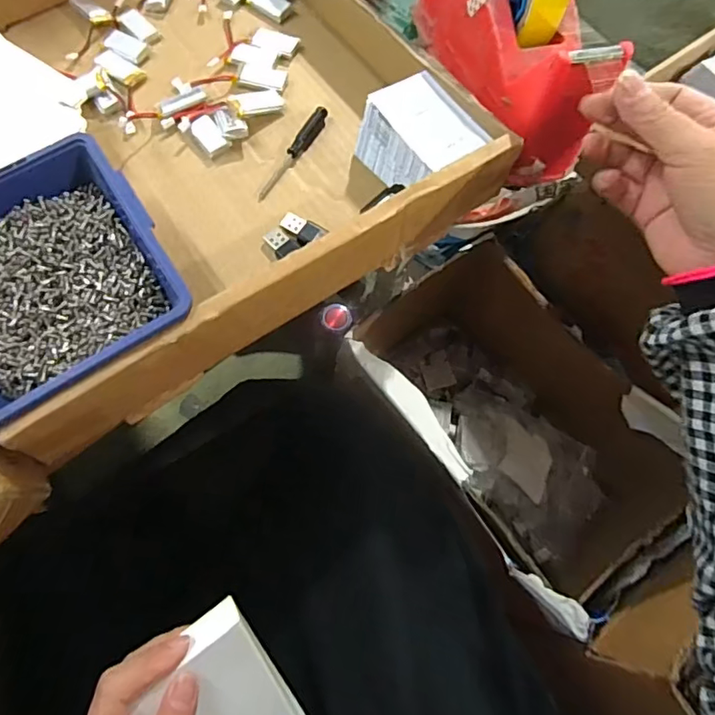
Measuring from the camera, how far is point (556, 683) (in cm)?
80.9

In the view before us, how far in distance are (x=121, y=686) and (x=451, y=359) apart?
0.82 m

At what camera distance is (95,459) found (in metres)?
0.96

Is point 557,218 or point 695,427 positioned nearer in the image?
point 695,427

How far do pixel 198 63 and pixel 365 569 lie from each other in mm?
421

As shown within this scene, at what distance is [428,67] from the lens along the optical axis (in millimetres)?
350

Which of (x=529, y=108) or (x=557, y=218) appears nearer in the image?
(x=529, y=108)

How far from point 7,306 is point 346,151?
0.821 ft

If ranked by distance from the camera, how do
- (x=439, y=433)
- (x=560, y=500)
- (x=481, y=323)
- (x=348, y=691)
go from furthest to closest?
(x=481, y=323)
(x=560, y=500)
(x=439, y=433)
(x=348, y=691)

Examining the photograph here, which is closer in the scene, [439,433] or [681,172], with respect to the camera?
[681,172]

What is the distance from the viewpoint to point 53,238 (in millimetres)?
301

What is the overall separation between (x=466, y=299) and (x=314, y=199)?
2.290ft

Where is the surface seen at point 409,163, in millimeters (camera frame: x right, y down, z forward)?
(33, -130, 343)

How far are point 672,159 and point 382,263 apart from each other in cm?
16.6

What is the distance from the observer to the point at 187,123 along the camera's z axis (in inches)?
14.32

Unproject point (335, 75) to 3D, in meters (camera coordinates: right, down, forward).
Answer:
(-0.018, -0.230, 0.404)

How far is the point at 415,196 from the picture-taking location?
0.31 m

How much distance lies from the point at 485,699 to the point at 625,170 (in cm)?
35.9

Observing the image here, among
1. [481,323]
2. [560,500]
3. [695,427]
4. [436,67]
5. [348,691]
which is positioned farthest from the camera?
[481,323]

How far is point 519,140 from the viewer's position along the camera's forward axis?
0.33 meters

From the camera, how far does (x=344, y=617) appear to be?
1.411 feet

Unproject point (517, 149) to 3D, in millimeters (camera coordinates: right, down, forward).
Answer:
(99, -133, 333)

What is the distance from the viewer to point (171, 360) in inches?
11.35
